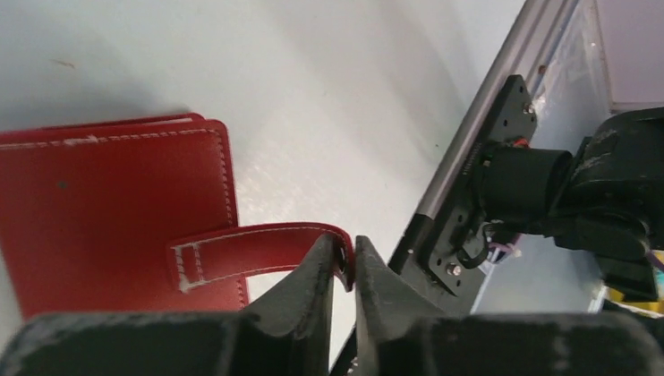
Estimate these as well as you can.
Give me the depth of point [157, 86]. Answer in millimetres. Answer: Approx. 160 mm
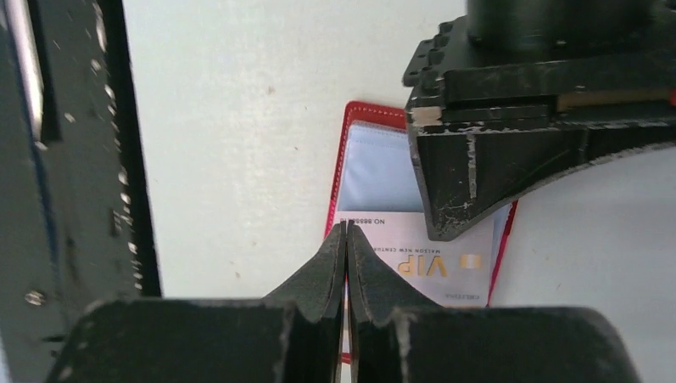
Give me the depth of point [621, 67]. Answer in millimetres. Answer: Approx. 97 mm
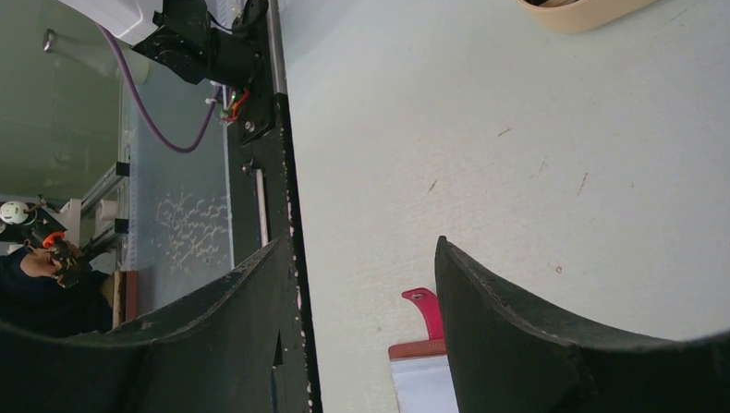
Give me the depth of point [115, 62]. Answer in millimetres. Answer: Approx. 769 mm
